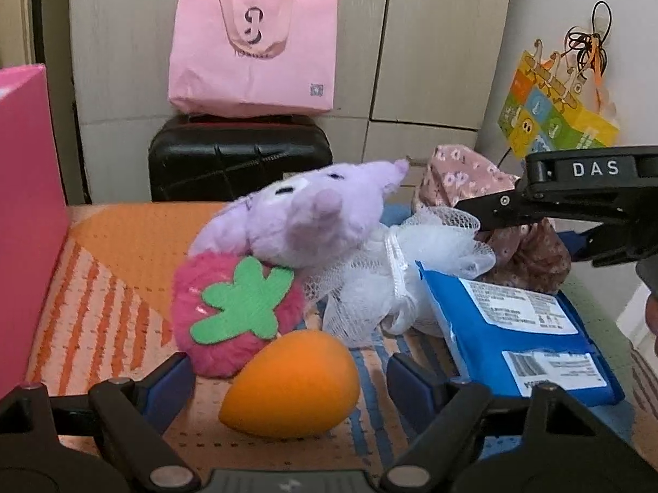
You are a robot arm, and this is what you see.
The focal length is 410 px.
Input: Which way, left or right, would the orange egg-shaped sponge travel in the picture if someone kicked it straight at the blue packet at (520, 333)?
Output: Right
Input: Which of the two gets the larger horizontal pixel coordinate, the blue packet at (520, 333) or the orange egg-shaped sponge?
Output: The blue packet
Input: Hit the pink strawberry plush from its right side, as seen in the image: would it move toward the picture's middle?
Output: No
